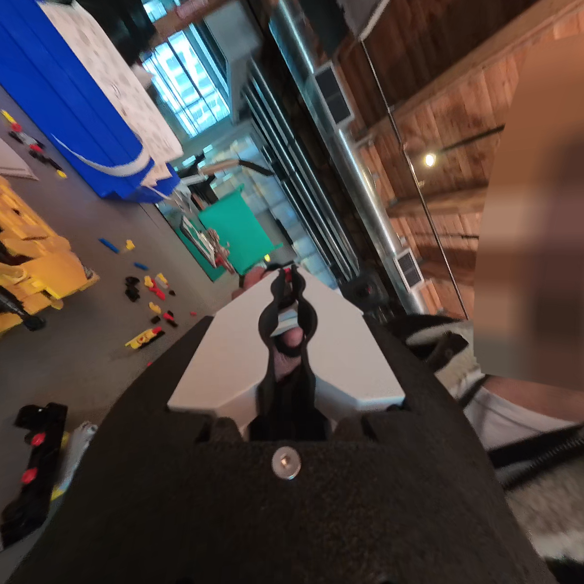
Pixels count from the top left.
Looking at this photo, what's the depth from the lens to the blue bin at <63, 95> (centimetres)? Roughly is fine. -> 33 centimetres
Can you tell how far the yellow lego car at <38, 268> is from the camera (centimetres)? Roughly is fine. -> 14 centimetres
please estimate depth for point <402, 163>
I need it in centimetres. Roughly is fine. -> 369 centimetres
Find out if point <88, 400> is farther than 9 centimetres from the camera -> Yes
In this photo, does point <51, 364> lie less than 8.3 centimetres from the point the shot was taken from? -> No
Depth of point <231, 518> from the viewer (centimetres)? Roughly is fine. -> 4 centimetres
